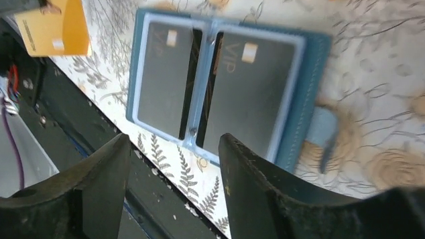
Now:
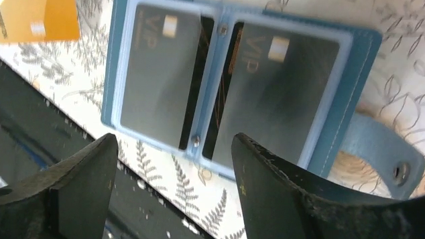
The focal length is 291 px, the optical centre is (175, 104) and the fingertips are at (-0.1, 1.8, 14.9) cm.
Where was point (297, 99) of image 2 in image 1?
[265, 95]
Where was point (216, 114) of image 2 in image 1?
[205, 108]
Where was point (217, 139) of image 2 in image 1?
[206, 130]
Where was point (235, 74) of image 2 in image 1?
[218, 75]
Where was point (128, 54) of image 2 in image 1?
[143, 62]
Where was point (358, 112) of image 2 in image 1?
[319, 106]
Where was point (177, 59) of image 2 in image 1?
[177, 64]
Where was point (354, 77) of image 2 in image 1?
[310, 75]
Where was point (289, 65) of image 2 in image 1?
[258, 65]
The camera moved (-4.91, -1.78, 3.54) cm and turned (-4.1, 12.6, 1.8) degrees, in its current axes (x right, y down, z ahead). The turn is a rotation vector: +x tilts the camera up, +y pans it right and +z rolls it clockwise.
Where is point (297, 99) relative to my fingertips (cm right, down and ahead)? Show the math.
Match in image 1: (265, 95)
Lens distortion: small
Without the rotation = (265, 95) rotated by (4.1, -12.6, -1.8) degrees = (198, 73)
Parallax in x = 198 − 297 = -99 px
Pixels from centre = 198 − 175 = 23 px
Depth = (focal length × move right − pixels from centre × move ahead) ÷ parallax = (291 × (-4.91) − 23 × 3.54) ÷ (-99) = (-1428.81 − 81.42) ÷ (-99) = -1510.23 ÷ (-99) = 15.3 cm
Right of the camera = (x − centre x) × depth ÷ focal length = (297 − 175) × 15.3 ÷ 291 = 6.4 cm
Down from the camera = (y − centre y) × depth ÷ focal length = (99 − 104) × 15.3 ÷ 291 = -0.3 cm
Offset = (right, down, depth) − fingertips = (6.4, -0.3, 15.3) − (-0.1, 1.8, 14.9) = (6.5, -2.1, 0.4) cm
If I closed now, would that point be between the fingertips? no
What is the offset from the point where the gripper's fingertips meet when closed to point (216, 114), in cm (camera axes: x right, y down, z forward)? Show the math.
Match in image 1: (205, 108)
Lens distortion: small
Without the rotation = (205, 108) rotated by (4.1, -12.6, -1.8) degrees = (141, 87)
Parallax in x = 141 − 216 = -75 px
Pixels from centre = 141 − 175 = -34 px
Depth = (focal length × move right − pixels from centre × move ahead) ÷ parallax = (291 × (-4.91) − (-34) × 3.54) ÷ (-75) = (-1428.81 − (-120.36)) ÷ (-75) = -1308.45 ÷ (-75) = 17.4 cm
Right of the camera = (x − centre x) × depth ÷ focal length = (216 − 175) × 17.4 ÷ 291 = 2.5 cm
Down from the camera = (y − centre y) × depth ÷ focal length = (114 − 104) × 17.4 ÷ 291 = 0.6 cm
Offset = (right, down, depth) − fingertips = (2.5, 0.6, 17.4) − (-0.1, 1.8, 14.9) = (2.6, -1.2, 2.5) cm
If I closed now, would that point be between the fingertips? no
